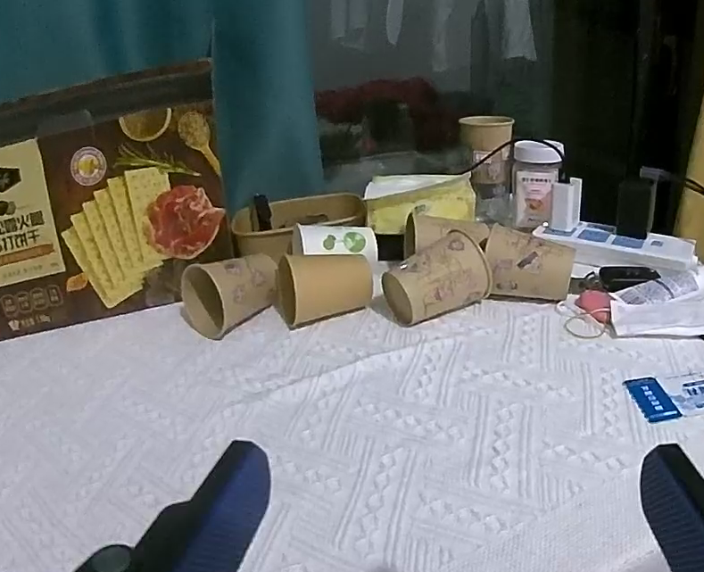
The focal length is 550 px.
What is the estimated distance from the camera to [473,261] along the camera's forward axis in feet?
1.746

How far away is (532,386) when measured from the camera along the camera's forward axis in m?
0.420

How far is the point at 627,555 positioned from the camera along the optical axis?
257 millimetres

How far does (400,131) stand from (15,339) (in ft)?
2.852

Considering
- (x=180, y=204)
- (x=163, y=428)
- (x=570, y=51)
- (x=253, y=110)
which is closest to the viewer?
(x=163, y=428)

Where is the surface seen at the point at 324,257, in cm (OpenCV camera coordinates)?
(-2.8, -2.8, 55.5)

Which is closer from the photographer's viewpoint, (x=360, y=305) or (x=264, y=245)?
(x=360, y=305)

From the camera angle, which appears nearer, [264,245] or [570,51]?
[264,245]

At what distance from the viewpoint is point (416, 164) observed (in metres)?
1.206

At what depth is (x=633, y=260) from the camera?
0.563m

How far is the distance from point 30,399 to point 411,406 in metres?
0.373

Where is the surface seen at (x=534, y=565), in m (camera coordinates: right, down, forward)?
(0.095, 0.155, 0.266)

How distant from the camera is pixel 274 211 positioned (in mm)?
736

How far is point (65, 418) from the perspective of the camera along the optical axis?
0.443 metres

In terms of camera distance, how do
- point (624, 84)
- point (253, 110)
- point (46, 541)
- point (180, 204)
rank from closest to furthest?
point (46, 541) → point (180, 204) → point (253, 110) → point (624, 84)

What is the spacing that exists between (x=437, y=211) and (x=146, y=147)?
34.3 cm

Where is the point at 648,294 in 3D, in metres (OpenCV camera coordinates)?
(0.291, 0.006, 0.492)

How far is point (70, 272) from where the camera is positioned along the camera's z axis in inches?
23.71

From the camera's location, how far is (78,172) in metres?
0.565

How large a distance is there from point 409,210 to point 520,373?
272mm

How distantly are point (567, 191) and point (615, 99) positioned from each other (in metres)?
0.655

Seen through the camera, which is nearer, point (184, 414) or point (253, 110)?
point (184, 414)
